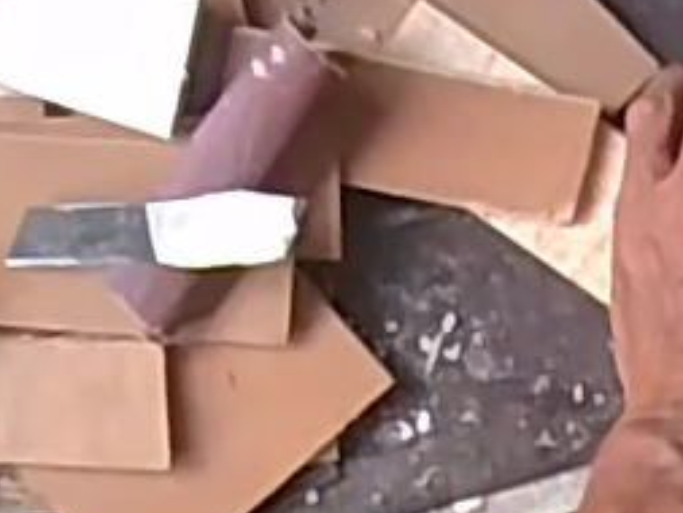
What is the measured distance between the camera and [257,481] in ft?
1.65

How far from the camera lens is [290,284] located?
0.48 meters

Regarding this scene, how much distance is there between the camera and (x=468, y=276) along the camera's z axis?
495mm

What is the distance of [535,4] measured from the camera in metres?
0.47

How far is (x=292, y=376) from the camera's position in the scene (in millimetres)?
491

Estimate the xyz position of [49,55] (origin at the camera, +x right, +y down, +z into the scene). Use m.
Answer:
(-0.089, -0.061, 0.481)

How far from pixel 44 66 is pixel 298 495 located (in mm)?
159

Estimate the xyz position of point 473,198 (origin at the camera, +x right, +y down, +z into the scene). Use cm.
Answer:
(4.0, -1.8, 48.0)

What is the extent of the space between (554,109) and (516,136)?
1.4 centimetres

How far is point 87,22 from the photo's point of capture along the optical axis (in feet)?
1.54

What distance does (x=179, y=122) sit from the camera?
46.8cm

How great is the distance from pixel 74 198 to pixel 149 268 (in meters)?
0.03

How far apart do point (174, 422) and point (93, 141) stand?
92 mm

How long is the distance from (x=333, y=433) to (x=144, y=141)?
11.0 centimetres

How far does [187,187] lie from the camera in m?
0.46

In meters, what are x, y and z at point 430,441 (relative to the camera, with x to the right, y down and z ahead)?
(0.029, 0.059, 0.505)

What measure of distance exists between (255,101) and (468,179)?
0.236ft

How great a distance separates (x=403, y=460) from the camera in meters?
0.51
